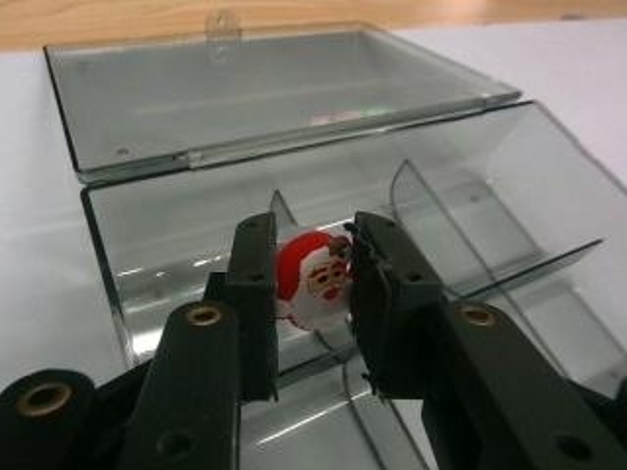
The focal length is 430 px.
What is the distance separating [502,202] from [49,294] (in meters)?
0.197

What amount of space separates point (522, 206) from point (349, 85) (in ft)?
0.349

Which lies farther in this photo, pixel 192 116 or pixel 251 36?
pixel 251 36

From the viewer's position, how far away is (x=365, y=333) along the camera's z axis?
84mm

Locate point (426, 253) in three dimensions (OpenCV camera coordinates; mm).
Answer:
(47, 8, 184)

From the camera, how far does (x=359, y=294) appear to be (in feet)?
0.284

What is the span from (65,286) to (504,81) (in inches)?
10.75

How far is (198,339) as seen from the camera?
6.2cm

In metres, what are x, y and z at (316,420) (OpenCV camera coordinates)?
(0.001, 0.058, 0.134)

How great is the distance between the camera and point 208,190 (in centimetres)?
16.8

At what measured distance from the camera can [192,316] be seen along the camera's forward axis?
6.8 cm

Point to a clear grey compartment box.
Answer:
[153, 230]

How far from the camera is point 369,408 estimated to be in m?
0.141

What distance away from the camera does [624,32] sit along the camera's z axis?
1.200 ft

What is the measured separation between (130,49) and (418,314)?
0.200 m

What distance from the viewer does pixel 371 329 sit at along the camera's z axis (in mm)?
81

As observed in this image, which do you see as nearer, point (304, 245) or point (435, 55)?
point (304, 245)

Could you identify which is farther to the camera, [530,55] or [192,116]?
[530,55]
